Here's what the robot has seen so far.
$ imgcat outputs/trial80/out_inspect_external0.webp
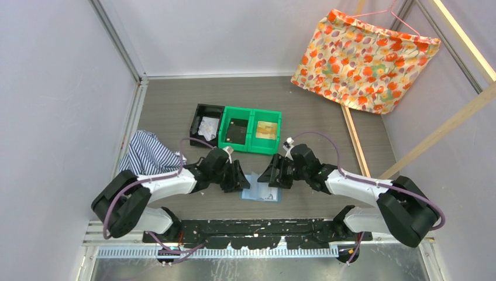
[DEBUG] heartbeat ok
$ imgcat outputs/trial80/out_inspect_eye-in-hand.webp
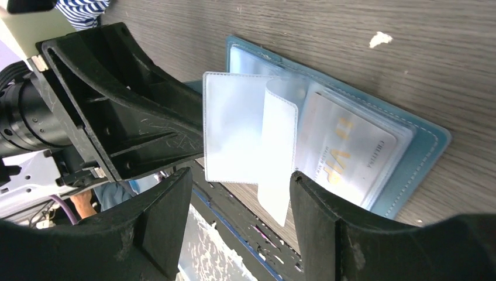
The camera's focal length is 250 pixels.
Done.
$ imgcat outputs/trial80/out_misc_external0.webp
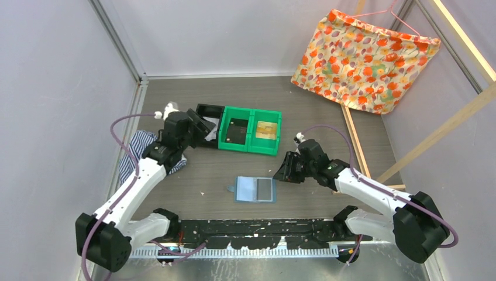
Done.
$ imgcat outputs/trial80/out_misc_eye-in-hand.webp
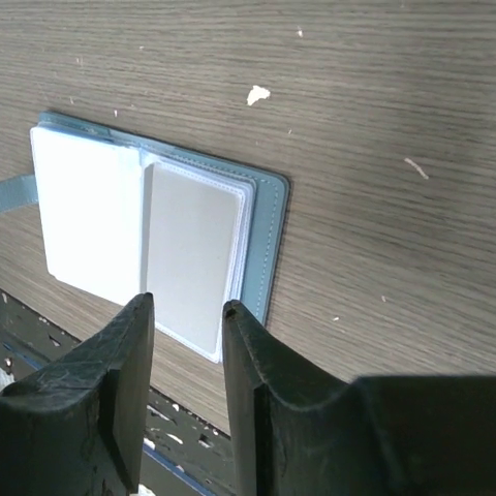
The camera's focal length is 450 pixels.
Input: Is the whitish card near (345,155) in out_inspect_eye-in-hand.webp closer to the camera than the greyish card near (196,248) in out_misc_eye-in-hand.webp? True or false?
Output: True.
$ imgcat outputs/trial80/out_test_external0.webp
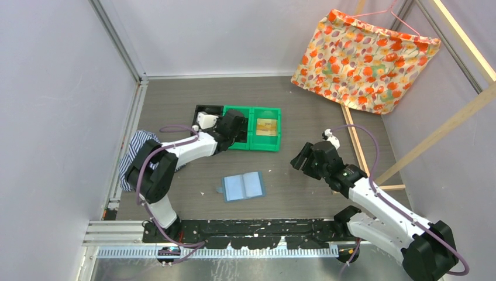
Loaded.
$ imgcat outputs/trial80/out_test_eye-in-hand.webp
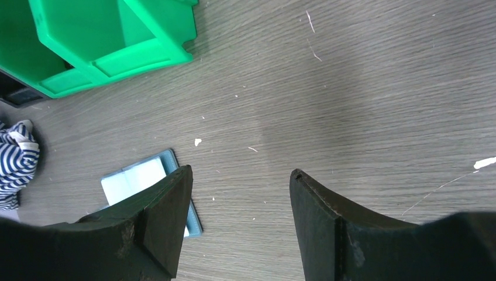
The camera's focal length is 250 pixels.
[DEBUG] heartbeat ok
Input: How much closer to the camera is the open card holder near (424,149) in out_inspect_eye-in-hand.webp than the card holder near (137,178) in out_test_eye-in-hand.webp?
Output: 19.3 centimetres.
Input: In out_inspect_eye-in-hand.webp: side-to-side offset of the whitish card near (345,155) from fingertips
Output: 6.2 centimetres right.
